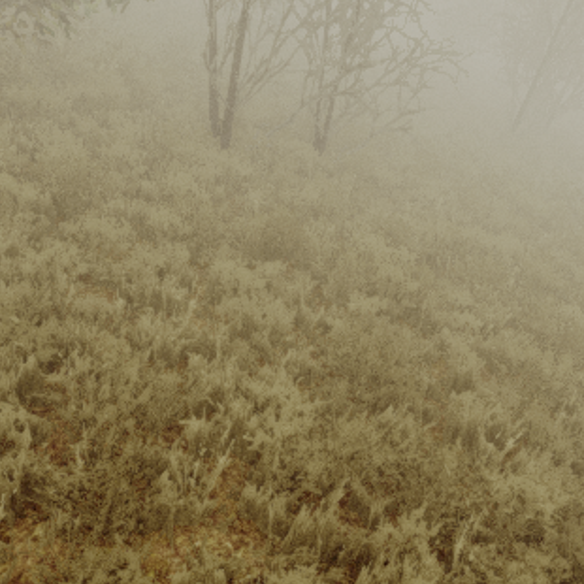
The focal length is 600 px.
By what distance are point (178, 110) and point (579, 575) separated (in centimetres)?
928

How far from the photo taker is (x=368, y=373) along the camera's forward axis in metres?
4.89

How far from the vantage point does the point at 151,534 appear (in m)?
3.67

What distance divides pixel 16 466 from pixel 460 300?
16.1 feet

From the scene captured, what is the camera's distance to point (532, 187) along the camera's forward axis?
12.0 metres

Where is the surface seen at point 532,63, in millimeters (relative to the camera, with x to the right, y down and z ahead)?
(9207, -8708, 22042)

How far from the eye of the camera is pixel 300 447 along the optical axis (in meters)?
3.89

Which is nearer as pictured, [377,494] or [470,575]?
[470,575]

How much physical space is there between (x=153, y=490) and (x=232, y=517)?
1.65 ft

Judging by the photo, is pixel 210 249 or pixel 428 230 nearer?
pixel 210 249

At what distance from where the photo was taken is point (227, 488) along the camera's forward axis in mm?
4081

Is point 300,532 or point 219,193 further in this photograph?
point 219,193

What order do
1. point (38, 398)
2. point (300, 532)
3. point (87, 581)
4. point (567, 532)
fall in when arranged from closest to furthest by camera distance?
point (87, 581) → point (300, 532) → point (567, 532) → point (38, 398)

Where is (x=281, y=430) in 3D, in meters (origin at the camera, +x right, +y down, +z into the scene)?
(-0.04, 0.92, 4.04)

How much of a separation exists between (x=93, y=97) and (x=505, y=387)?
742 centimetres

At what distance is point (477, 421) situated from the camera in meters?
4.84

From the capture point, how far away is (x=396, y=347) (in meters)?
5.65

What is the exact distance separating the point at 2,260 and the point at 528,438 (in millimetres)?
4836

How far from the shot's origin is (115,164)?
25.0ft

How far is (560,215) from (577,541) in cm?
888

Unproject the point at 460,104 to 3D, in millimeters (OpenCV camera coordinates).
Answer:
(6324, -6923, 21766)

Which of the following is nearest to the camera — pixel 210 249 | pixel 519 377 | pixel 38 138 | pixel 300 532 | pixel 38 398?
pixel 300 532

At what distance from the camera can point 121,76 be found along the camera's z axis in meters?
10.5
